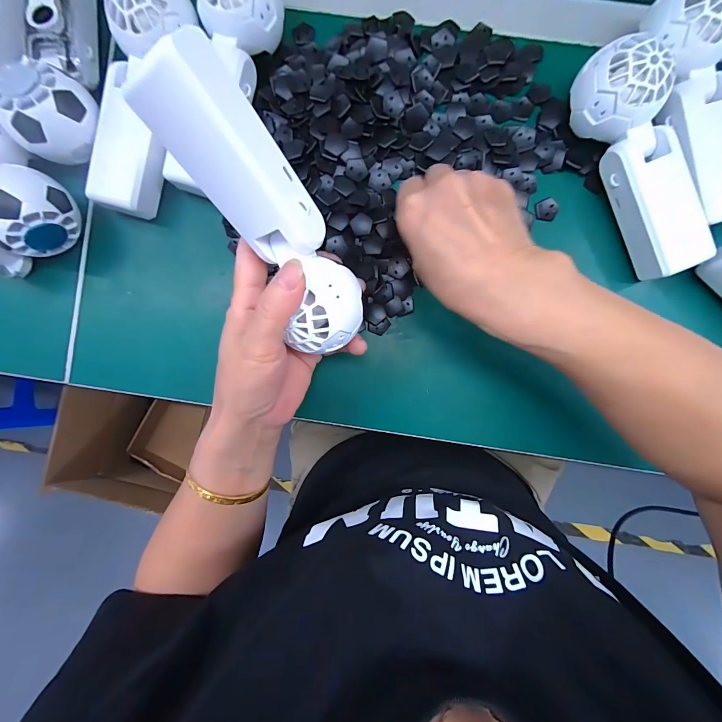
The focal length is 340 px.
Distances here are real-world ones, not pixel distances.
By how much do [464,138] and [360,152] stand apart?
0.087 m

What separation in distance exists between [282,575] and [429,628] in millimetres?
85

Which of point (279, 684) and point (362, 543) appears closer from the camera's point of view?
point (279, 684)

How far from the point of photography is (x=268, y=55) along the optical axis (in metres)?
0.278

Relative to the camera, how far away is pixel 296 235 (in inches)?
7.60

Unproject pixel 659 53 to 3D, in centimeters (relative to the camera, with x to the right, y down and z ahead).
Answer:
(19.8, -20.4, 22.3)

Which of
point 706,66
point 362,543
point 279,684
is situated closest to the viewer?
point 279,684

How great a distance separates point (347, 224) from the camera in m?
0.282

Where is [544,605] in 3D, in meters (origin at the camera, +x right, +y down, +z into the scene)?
(0.094, 0.126, 0.173)

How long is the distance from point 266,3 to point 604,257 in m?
0.331

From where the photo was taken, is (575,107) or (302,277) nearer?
(302,277)

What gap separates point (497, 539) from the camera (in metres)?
0.206

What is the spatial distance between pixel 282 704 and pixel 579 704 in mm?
123

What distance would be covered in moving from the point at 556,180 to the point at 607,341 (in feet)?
0.587

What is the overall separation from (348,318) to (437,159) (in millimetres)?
170

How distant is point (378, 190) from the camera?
284mm

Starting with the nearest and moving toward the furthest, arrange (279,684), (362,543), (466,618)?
(279,684) → (466,618) → (362,543)

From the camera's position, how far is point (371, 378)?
0.297m

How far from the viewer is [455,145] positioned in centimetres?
27.9

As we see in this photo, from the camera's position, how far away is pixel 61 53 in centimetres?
26.4

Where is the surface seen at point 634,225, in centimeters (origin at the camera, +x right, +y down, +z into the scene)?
(21.4, -10.6, 26.3)

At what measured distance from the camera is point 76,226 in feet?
0.898
